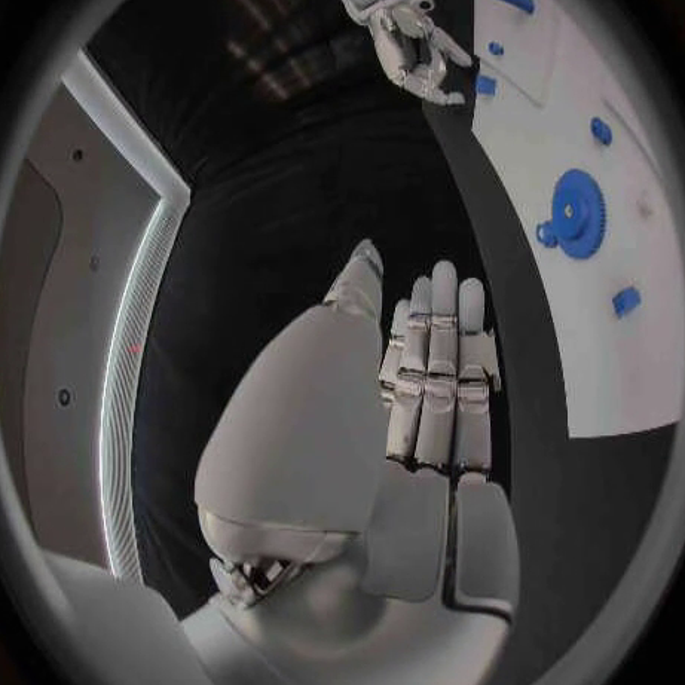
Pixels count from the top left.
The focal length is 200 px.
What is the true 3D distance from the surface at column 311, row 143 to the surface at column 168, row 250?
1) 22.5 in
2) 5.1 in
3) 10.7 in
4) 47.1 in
4) 47.1 in
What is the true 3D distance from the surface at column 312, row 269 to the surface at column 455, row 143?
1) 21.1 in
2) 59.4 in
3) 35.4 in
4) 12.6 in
1) 21.1 in
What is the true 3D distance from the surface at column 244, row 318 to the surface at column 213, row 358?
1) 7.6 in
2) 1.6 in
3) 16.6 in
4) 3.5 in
1) 7.6 in
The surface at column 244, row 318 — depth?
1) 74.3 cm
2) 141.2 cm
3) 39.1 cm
1) 74.3 cm
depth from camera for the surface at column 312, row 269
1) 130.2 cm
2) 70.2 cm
2) 70.2 cm
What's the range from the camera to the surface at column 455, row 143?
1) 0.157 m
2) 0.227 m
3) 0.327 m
3) 0.327 m
